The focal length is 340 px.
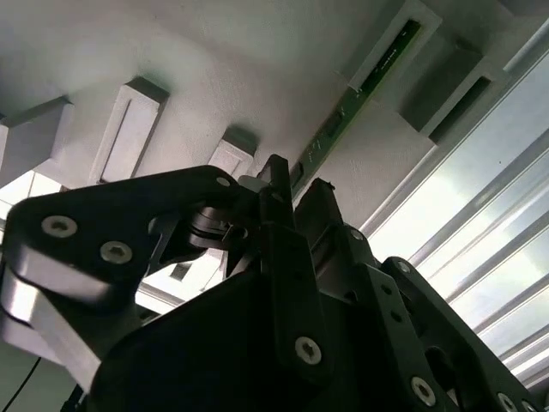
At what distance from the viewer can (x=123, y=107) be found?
15.0 cm

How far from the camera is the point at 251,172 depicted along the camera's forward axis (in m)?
0.17

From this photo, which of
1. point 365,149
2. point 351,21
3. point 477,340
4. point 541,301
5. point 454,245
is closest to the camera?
point 477,340

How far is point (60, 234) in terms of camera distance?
7.0 cm

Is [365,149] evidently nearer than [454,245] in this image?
Yes

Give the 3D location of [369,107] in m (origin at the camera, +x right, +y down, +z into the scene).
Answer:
(0.044, -0.044, 0.157)

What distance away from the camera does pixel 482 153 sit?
0.571 ft

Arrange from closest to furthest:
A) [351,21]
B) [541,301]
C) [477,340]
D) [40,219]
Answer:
[40,219] < [477,340] < [351,21] < [541,301]

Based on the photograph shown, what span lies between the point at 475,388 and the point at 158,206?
92 millimetres

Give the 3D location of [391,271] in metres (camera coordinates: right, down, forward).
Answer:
(0.041, 0.024, 0.119)

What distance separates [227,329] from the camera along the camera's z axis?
7.1 cm

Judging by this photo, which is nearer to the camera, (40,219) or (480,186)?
(40,219)

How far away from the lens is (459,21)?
0.14m

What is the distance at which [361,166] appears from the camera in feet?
0.56

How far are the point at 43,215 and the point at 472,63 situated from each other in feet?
0.48

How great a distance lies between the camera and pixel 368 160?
17.0 cm

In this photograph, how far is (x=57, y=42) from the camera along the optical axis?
146 millimetres

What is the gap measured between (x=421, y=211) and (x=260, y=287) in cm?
14.0

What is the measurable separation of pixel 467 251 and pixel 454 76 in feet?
0.39

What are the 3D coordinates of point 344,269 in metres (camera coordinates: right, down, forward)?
(0.022, 0.021, 0.105)

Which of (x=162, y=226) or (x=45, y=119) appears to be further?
(x=45, y=119)

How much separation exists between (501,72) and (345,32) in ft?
0.20

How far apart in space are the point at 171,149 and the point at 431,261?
0.547 feet
